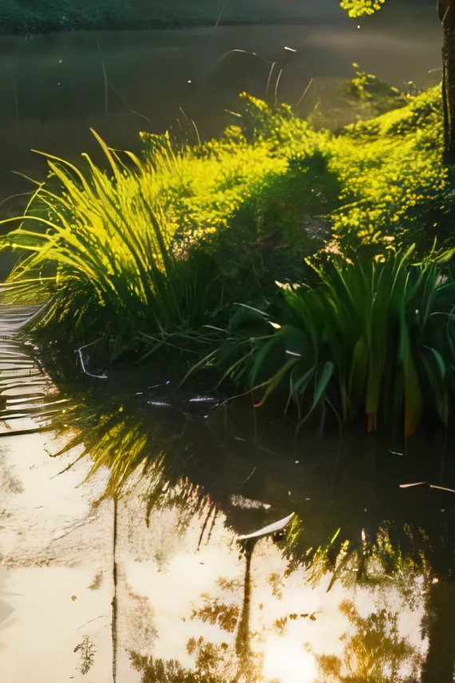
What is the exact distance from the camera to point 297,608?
4606 mm

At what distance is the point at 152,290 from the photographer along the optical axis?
7.96m

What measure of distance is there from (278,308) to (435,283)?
38.1 inches

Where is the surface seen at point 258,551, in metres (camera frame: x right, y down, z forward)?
(0.13, 0.87, 5.15)

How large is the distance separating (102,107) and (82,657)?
20.8m

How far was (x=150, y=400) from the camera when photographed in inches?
289

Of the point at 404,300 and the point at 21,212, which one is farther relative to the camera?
the point at 21,212

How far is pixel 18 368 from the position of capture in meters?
7.78

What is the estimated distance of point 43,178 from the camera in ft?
52.0

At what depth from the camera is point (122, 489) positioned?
19.1ft

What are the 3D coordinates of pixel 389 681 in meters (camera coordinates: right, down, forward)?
(0.53, 1.12, 4.08)

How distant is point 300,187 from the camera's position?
844 centimetres

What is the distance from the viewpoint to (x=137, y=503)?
18.6ft

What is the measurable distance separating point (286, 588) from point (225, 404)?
100 inches

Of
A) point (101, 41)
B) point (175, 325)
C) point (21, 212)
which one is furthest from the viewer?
point (101, 41)

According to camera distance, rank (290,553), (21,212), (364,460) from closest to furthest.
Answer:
(290,553)
(364,460)
(21,212)

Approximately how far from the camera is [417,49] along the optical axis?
4146 centimetres

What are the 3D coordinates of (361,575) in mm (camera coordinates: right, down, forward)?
(531, 928, 4946)

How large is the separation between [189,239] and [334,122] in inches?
449

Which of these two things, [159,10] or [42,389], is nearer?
[42,389]

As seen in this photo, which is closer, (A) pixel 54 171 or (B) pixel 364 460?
(B) pixel 364 460

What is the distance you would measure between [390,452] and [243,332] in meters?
1.45

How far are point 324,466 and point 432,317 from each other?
1.17 m
